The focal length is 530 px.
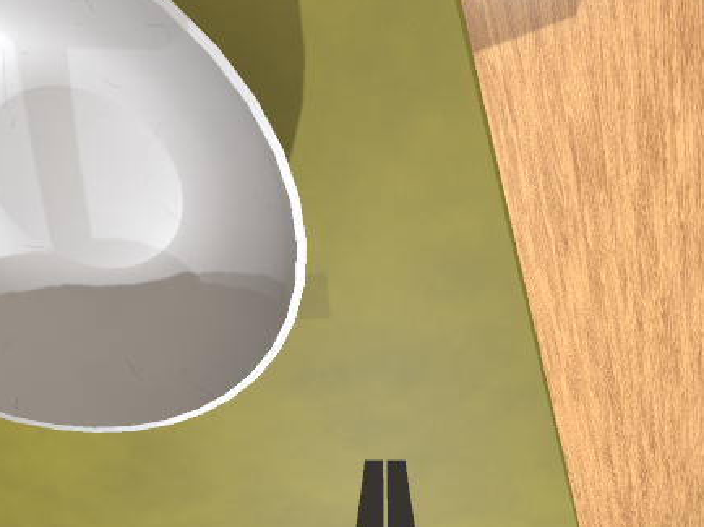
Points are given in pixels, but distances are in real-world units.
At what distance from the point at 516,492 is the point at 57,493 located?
27.7 cm

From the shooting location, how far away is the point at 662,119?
3.116 ft

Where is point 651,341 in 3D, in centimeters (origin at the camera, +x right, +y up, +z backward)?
(70.0, -18.3, -119.1)

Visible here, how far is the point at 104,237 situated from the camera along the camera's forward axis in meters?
0.23

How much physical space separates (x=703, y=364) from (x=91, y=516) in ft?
4.42

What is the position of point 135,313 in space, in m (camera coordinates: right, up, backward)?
(-0.095, -0.023, -0.240)

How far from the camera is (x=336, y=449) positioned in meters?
0.29

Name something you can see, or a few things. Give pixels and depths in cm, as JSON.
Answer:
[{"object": "bowl", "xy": [60, 184], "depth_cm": 21.7}]

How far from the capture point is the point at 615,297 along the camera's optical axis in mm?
1137

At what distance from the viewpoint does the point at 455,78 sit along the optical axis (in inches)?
7.69

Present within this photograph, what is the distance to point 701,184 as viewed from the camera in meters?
1.00

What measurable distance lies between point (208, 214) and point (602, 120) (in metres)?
0.93

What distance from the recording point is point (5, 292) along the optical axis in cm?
23.3

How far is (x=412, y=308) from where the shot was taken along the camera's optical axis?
0.24 metres
